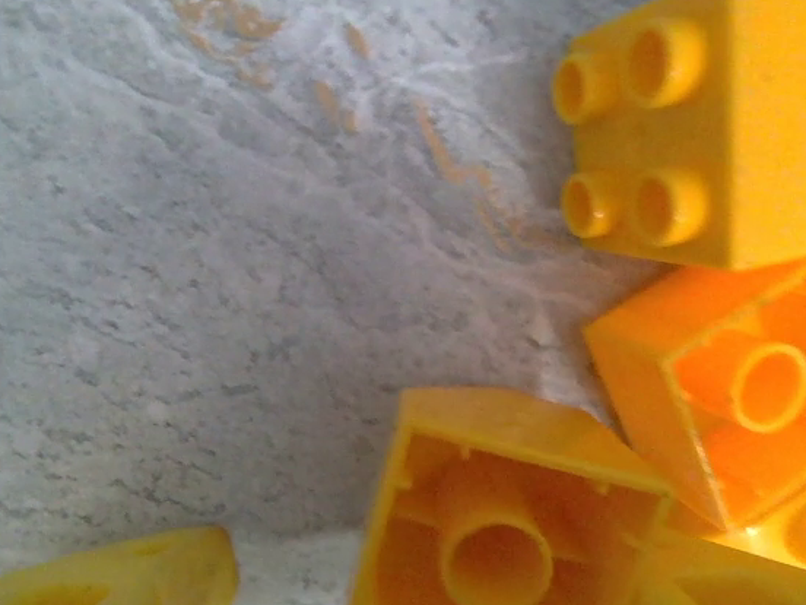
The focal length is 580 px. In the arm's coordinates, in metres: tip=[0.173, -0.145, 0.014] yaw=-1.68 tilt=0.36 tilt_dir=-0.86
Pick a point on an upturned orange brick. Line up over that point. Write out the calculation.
Upturned orange brick: pixel (500, 541)
Spot straight below the gripper: (390, 545)
Offset right in the image ≈ 0.012 m
Offset up in the image ≈ 0.007 m
Image right, in the arm's axes = (cos(yaw), sin(yaw)) = (cos(-1.68), sin(-1.68)) = (-0.109, -0.994)
Image up, in the arm's axes = (-sin(yaw), cos(yaw)) = (0.994, -0.109)
Move = offset right * image right + offset up * image up = 0.012 * (-0.109, -0.994) + 0.007 * (0.994, -0.109) = (0.006, -0.013) m
New position = tip + move = (0.173, -0.145) + (0.006, -0.013) = (0.179, -0.158) m
Length of the move = sqrt(0.006^2 + (-0.013)^2) = 0.014 m
Already lined up (within 0.02 m)? 0.014 < 0.02, so yes
